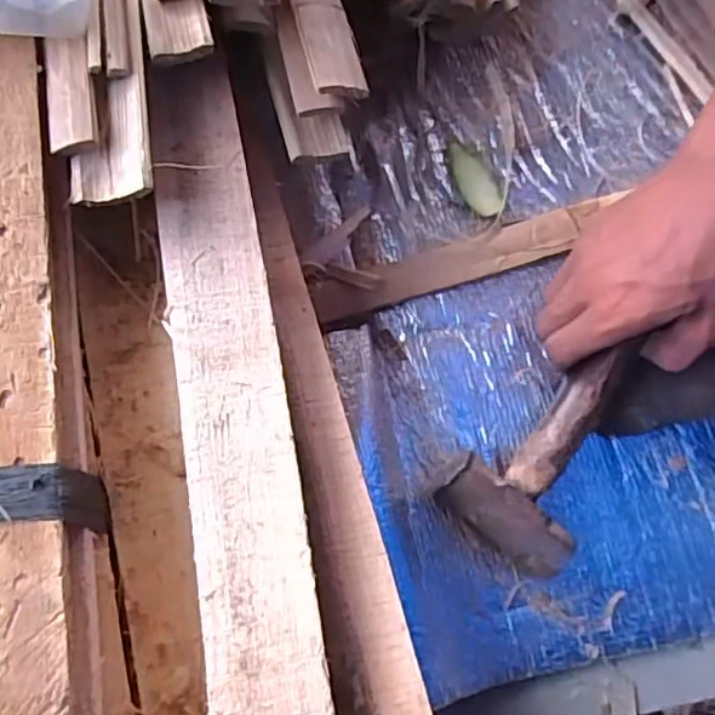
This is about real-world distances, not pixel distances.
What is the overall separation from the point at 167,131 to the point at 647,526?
36.7cm

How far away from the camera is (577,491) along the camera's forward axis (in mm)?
452

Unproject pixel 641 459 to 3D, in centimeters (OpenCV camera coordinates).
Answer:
(17.5, 6.3, 46.5)

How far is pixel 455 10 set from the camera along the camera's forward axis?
0.47 m

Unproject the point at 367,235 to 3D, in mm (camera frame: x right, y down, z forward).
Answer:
(6, -83, 472)

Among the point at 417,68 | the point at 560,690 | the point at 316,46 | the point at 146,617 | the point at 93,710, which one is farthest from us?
the point at 417,68

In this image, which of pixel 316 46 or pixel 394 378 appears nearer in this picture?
pixel 316 46

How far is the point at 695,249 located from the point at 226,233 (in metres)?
0.23

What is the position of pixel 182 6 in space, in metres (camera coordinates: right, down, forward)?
(-0.091, -0.182, 0.345)

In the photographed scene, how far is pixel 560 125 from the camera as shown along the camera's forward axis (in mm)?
512

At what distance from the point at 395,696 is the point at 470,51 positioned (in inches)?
16.70

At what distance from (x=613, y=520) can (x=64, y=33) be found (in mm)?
415

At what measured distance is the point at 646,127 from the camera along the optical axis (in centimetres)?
51.9

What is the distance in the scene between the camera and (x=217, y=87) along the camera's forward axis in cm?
36.9

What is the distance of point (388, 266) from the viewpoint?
1.514 feet

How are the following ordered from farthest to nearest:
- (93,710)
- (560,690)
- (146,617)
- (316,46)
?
1. (560,690)
2. (316,46)
3. (146,617)
4. (93,710)

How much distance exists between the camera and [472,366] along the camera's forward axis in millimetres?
461

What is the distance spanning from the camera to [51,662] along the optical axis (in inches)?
9.62

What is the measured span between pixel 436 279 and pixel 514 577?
188 millimetres

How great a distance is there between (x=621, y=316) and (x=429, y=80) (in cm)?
23.5

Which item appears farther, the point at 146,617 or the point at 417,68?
the point at 417,68

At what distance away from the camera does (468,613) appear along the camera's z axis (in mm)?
418

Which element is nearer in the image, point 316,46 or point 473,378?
point 316,46
